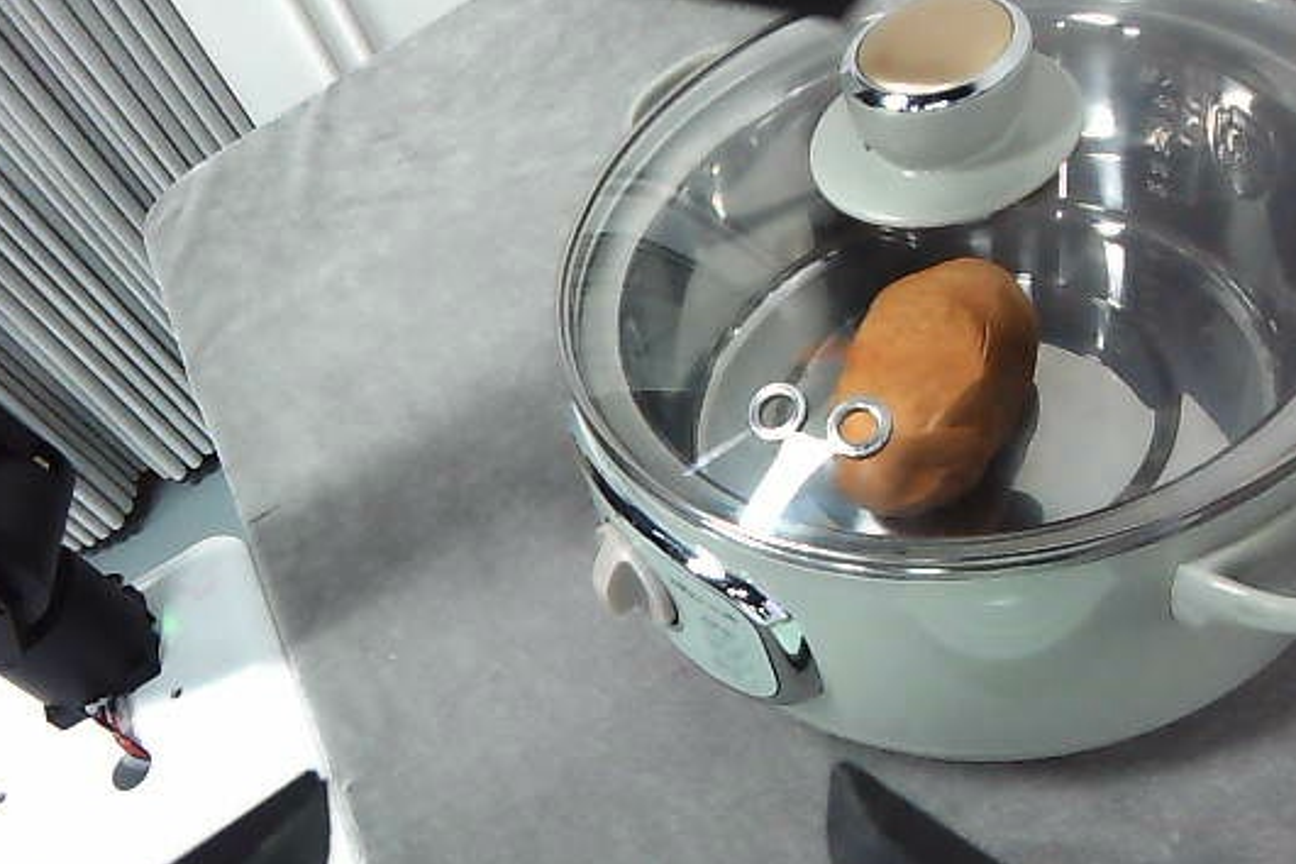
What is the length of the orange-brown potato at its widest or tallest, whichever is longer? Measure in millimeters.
88
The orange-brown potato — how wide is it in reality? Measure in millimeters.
58
